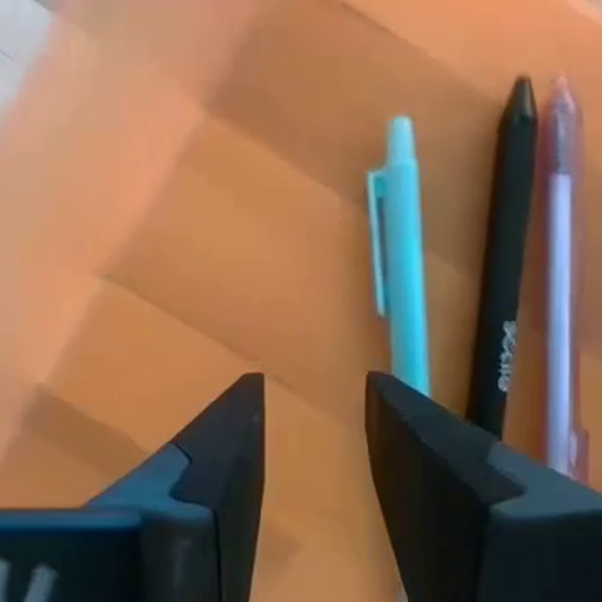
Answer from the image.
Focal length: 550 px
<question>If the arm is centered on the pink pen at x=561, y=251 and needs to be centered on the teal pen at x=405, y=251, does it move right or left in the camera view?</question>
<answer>left</answer>
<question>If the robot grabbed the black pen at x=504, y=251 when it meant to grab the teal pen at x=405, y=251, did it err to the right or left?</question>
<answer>right</answer>
